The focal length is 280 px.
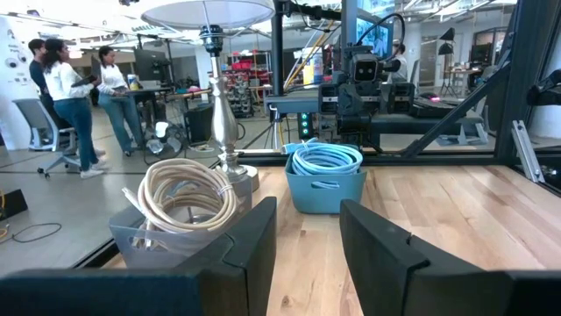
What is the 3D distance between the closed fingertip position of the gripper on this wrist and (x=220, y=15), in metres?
0.461

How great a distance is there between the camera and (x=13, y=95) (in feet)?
12.092

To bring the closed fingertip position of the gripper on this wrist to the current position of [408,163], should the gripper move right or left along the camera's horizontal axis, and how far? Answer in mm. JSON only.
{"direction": "right", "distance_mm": 273}

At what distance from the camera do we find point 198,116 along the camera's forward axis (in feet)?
11.272

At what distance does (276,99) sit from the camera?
3.240ft

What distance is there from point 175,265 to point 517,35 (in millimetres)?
725

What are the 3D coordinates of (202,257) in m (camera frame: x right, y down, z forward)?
(-0.018, 0.022, 0.063)

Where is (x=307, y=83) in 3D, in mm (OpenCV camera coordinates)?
(100, -319, 1189)

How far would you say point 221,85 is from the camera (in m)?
0.539

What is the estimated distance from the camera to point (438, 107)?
73.6 centimetres

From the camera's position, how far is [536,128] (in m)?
0.611

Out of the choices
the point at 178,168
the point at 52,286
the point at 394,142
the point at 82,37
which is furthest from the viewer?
the point at 82,37

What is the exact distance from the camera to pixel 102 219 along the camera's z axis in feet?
7.002

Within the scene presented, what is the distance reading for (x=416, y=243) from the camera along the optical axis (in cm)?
6.9

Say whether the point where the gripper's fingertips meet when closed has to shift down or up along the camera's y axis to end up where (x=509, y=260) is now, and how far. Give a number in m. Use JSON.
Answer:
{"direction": "down", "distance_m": 0.097}

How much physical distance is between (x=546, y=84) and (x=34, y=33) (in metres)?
5.211

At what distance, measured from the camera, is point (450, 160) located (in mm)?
609

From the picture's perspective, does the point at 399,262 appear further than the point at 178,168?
No

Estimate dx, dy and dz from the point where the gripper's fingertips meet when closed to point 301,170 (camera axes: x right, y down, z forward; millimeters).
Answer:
(21, -1, 382)

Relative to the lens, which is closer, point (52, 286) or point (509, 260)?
point (52, 286)

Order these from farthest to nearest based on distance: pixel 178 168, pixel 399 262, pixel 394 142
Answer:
pixel 394 142 > pixel 178 168 > pixel 399 262

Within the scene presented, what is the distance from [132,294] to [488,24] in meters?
4.263

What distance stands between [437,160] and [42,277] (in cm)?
68.6

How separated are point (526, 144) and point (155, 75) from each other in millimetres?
3838

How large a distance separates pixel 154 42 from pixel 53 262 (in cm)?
311.6

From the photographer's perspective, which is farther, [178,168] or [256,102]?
[256,102]

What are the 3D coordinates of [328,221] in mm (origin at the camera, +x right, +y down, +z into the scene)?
(68, 92, 427)
